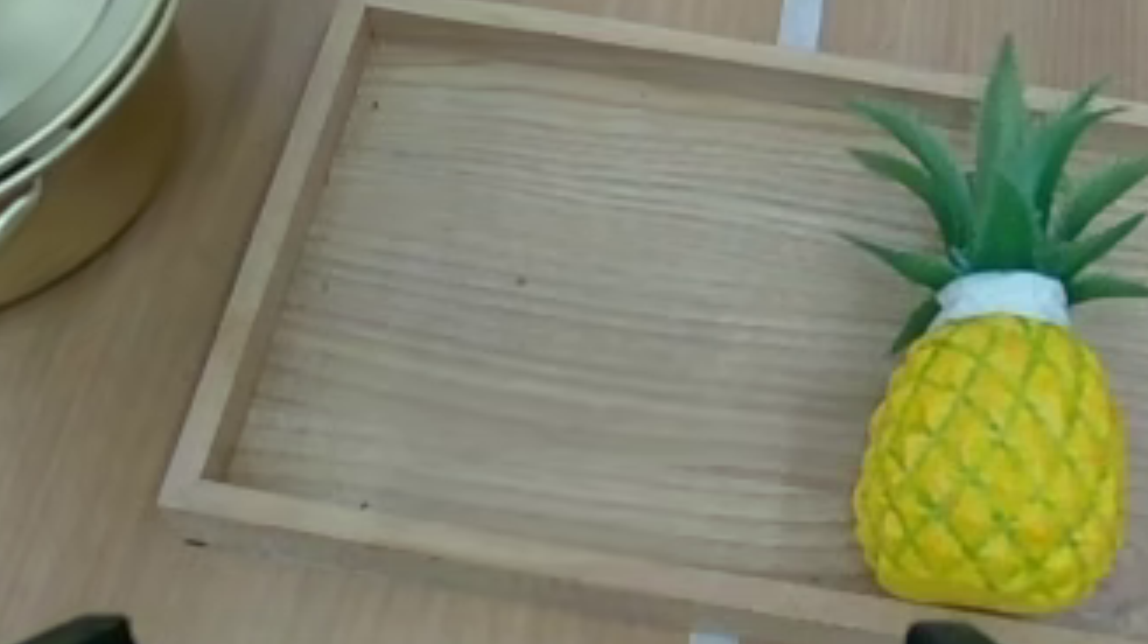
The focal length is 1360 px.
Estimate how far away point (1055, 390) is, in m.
0.286
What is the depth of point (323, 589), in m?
0.328
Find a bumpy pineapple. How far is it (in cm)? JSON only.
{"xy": [992, 491], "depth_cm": 27.6}
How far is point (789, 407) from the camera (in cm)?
34.4
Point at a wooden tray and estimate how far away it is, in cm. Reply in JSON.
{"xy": [554, 334], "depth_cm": 35.2}
